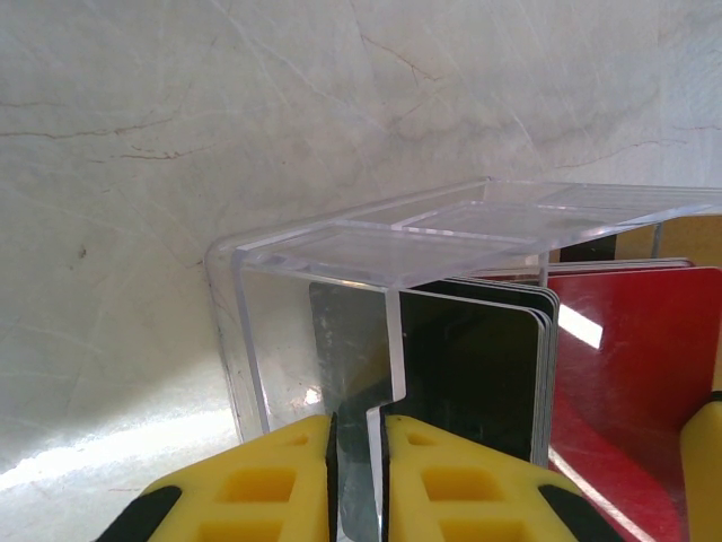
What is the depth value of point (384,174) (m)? Approximately 0.123 m.
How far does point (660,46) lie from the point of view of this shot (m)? Around 0.189 m.
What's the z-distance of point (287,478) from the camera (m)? 0.068 m.
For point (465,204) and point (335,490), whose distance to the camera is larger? Point (465,204) is the more distant one.
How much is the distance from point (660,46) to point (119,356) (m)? Roughly 0.236 m.
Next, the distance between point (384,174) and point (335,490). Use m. It comes to 0.081 m.
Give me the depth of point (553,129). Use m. Roughly 0.160 m from the viewpoint.
